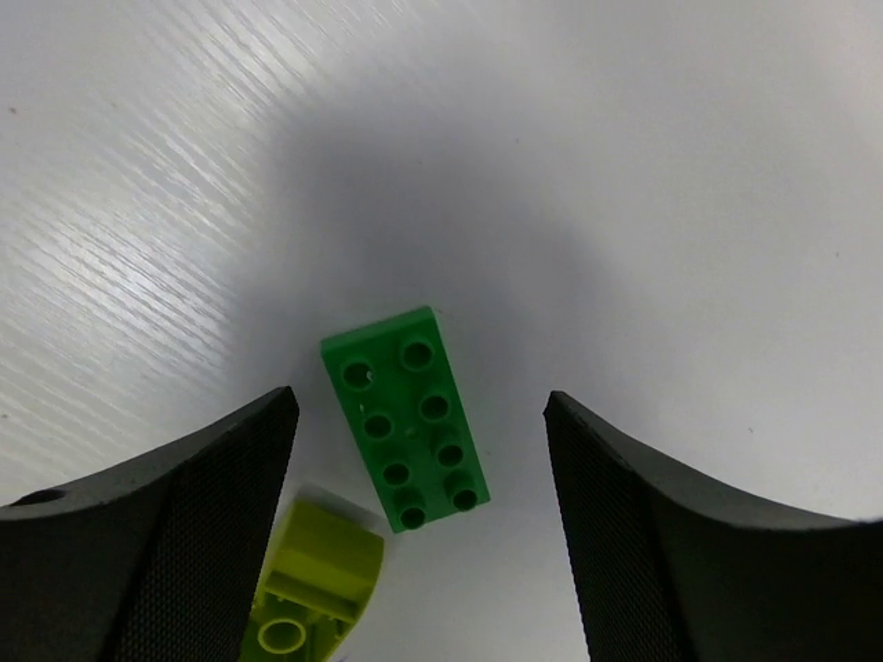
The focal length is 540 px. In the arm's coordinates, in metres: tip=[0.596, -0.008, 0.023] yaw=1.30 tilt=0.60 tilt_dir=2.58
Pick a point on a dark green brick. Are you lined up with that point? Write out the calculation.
Dark green brick: at (410, 439)
Where the gripper would land if lowered vertically: (418, 398)
Error right in the image ≈ -0.003 m
Error up in the image ≈ -0.012 m
Image right, in the arm's axes = (cos(yaw), sin(yaw)) = (cos(1.30), sin(1.30)) = (0.267, 0.964)
Image up, in the arm's axes = (-sin(yaw), cos(yaw)) = (-0.964, 0.267)
Move = error right × image right + error up × image up = -0.003 × (0.267, 0.964) + (-0.012) × (-0.964, 0.267) = (0.011, -0.006) m
New position = tip + move = (0.596, -0.008) + (0.011, -0.006) = (0.607, -0.014) m
Length of the move = √(0.011² + (-0.006)²) = 0.013 m
Lined up (within 0.02 m)? 0.013 < 0.02, so yes
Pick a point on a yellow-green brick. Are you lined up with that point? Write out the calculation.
Yellow-green brick: at (311, 595)
Where the gripper would land if lowered vertically: (418, 398)
Error right in the image ≈ -0.032 m
Error up in the image ≈ -0.053 m
Image right, in the arm's axes = (cos(yaw), sin(yaw)) = (cos(1.30), sin(1.30)) = (0.267, 0.964)
Image up, in the arm's axes = (-sin(yaw), cos(yaw)) = (-0.964, 0.267)
Move = error right × image right + error up × image up = -0.032 × (0.267, 0.964) + (-0.053) × (-0.964, 0.267) = (0.043, -0.045) m
New position = tip + move = (0.596, -0.008) + (0.043, -0.045) = (0.639, -0.053) m
Length of the move = √(0.043² + (-0.045)²) = 0.062 m
Lined up (within 0.02 m)? 0.062 ≥ 0.02, so no
